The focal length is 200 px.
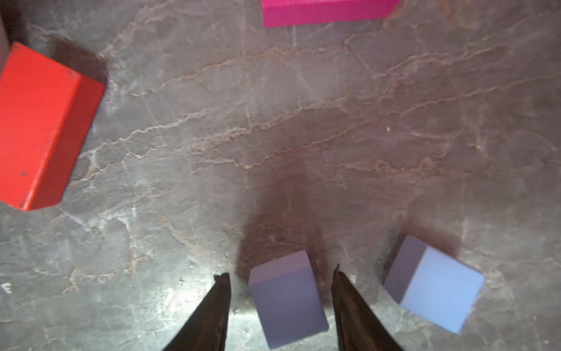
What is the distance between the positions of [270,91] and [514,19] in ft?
0.412

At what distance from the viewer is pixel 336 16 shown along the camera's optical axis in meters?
0.093

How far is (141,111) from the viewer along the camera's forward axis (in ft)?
0.326

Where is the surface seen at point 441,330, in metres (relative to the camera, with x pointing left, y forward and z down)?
(-0.085, 0.110, 0.076)

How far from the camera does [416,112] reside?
4.02 inches

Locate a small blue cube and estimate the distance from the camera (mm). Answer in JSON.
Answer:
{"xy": [288, 301], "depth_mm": 92}

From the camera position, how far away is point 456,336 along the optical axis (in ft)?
0.362

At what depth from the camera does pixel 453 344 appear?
111mm

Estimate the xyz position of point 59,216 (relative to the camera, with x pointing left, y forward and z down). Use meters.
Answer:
(0.110, 0.102, 0.019)

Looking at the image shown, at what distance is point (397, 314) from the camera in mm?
109

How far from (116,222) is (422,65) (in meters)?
0.169

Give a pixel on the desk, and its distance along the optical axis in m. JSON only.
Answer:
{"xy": [276, 118], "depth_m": 0.101}

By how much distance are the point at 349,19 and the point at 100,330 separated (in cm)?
19.0

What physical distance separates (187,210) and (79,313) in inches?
2.92

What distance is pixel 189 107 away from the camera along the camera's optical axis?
0.100 m

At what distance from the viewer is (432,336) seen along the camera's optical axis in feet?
0.361
